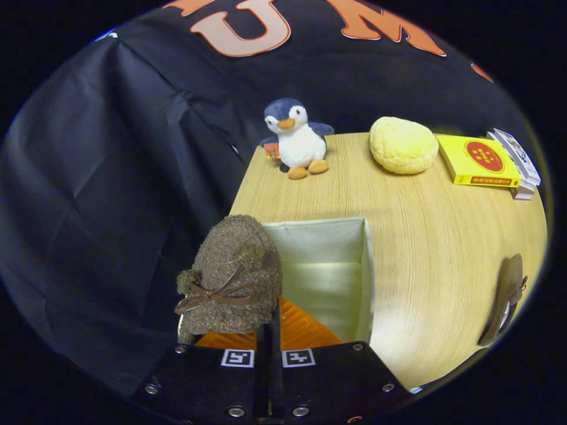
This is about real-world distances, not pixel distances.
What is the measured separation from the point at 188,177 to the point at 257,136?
37.7 centimetres

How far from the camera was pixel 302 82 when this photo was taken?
516 mm

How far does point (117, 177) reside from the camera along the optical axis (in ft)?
1.532

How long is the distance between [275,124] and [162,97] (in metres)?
0.606

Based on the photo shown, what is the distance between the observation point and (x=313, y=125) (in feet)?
1.390

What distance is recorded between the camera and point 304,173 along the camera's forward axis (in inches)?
19.15

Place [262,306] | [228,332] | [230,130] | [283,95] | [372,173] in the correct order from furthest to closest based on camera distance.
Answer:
1. [230,130]
2. [283,95]
3. [372,173]
4. [262,306]
5. [228,332]

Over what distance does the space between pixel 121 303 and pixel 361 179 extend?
81.7 centimetres

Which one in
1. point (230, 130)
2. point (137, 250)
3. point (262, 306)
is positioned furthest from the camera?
point (230, 130)

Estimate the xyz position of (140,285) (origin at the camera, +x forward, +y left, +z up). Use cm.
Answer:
(46.8, 46.8, -27.3)

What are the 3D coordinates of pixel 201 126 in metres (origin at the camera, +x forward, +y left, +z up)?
(0.708, 0.347, 0.436)

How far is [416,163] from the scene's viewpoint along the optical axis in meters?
0.337

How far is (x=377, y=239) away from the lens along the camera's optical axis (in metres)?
0.341

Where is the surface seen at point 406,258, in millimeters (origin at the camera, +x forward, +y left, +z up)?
(295, -228, -94)

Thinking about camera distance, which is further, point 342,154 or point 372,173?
point 342,154

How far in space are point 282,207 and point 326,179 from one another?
0.136 m

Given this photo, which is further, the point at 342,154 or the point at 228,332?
the point at 342,154

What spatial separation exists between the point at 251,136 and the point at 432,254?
2.802 ft

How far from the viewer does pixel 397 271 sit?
289 millimetres

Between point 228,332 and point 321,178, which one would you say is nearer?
point 228,332

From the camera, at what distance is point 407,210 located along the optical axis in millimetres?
350

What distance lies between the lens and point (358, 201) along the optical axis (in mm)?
405

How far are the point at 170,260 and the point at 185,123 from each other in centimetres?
64.0
